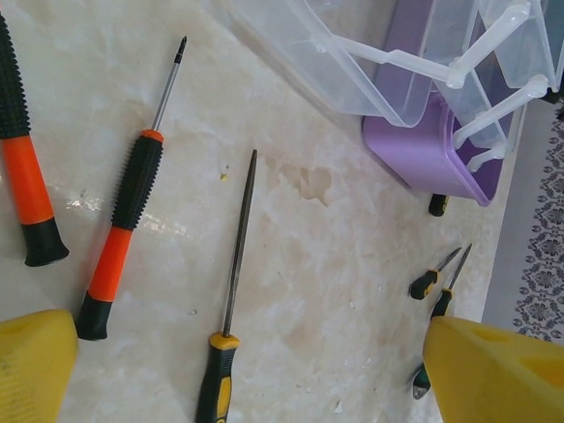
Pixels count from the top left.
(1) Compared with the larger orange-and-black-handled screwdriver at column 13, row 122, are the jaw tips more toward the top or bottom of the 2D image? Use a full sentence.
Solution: The jaw tips are closer to the bottom edge than the larger orange-and-black-handled screwdriver at column 13, row 122.
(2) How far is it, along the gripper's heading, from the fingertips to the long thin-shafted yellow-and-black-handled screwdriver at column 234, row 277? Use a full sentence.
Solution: The forward distance from the fingertips along the tool axis to the long thin-shafted yellow-and-black-handled screwdriver at column 234, row 277 is 0.115m.
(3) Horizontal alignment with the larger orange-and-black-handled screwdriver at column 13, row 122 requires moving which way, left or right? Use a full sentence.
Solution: With the gripper as reference, the larger orange-and-black-handled screwdriver at column 13, row 122 sits to the left.
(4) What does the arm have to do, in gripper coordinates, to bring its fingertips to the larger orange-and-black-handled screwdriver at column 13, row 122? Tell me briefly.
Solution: The gripper should go 0.084m left, 0.036m up and 0.061m forward.
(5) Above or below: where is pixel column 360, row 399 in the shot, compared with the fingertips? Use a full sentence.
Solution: Pixel column 360, row 399 appears below the fingertips in the shot.
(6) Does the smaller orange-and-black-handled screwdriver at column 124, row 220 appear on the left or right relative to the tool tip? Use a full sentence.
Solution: To grasp the smaller orange-and-black-handled screwdriver at column 124, row 220, the jaws have to slide left.
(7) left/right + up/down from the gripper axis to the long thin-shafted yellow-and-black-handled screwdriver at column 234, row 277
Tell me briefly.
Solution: The gripper should go 0.010m left and 0.074m down.
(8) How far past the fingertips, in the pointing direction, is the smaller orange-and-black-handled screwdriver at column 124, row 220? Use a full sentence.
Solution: Along where the gripper points, the separation between its tips and the smaller orange-and-black-handled screwdriver at column 124, row 220 is 0.075m.
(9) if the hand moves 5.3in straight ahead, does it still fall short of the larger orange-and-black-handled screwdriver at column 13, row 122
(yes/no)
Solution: no
